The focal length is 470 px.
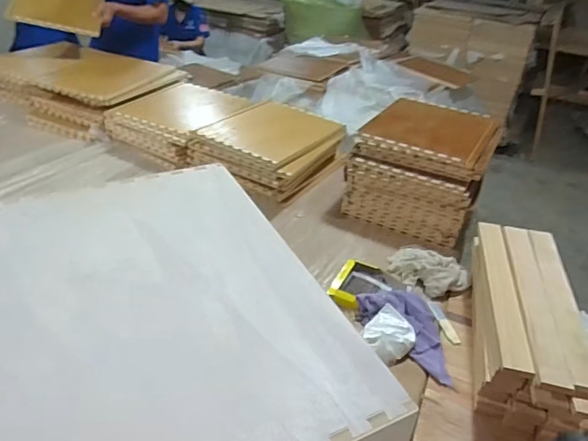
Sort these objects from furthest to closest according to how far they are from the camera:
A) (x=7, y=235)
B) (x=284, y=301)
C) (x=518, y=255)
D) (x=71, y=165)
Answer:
(x=71, y=165)
(x=518, y=255)
(x=7, y=235)
(x=284, y=301)

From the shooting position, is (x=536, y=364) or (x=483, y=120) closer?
(x=536, y=364)

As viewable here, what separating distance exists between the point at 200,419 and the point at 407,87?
185.6cm

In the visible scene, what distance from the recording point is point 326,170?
1.340 meters

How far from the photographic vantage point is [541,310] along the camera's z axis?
706 millimetres

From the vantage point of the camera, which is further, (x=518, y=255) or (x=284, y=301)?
(x=518, y=255)

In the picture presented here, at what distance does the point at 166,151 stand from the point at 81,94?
396 mm

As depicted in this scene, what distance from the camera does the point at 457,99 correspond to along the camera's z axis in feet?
6.763

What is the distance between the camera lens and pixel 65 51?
1724mm

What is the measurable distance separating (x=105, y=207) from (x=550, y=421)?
2.133 ft

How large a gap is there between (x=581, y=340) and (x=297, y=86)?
1.565 meters

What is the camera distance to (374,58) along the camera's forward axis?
216.7cm

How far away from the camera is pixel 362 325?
33.31 inches

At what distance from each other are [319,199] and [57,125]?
33.64 inches

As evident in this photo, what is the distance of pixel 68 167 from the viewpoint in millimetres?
1220

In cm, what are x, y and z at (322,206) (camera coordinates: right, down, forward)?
(7.1, -3.5, 118.4)

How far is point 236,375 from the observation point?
0.344m

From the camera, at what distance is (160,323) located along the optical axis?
372 mm

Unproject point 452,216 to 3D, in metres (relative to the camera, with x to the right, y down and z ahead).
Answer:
(0.346, -0.008, 1.022)

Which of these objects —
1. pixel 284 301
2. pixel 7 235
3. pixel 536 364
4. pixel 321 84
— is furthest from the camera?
pixel 321 84

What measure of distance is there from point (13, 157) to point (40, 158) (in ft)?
0.269

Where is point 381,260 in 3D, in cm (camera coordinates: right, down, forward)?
(19.0, 8.6, 101.6)

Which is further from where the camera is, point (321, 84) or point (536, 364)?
point (321, 84)
